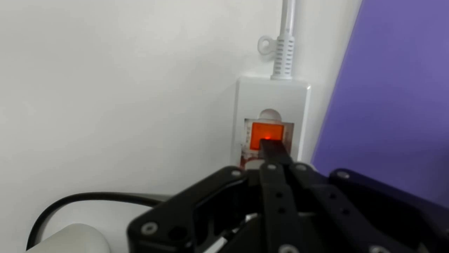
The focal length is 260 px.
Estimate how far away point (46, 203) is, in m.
0.263
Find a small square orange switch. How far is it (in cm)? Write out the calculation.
Pixel: (265, 131)
Edge pixels: (251, 135), (282, 138)
Size in pixels = sqrt((282 - 251)**2 + (138 - 135)**2) = 31 px
True size ~ 2.1 cm
Depth = focal length * true size / size in pixels = 260 * 2.1 / 31 = 17.6 cm
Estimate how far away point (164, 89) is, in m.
0.218
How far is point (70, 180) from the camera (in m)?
0.252
